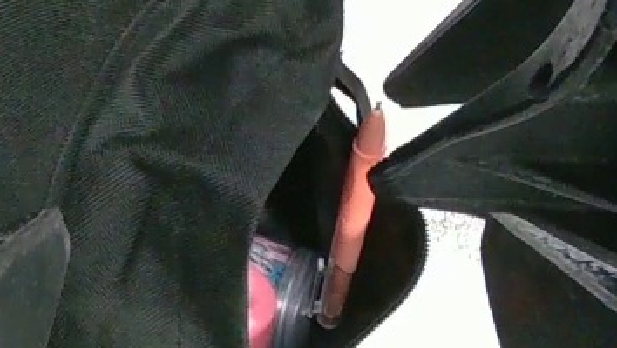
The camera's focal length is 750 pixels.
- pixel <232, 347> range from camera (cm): 21.6
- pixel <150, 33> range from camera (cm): 21.5
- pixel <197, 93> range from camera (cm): 22.0
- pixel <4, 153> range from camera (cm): 16.9
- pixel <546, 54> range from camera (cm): 16.7
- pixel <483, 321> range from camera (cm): 38.0
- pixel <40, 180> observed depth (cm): 18.6
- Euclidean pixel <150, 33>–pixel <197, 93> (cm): 2.2
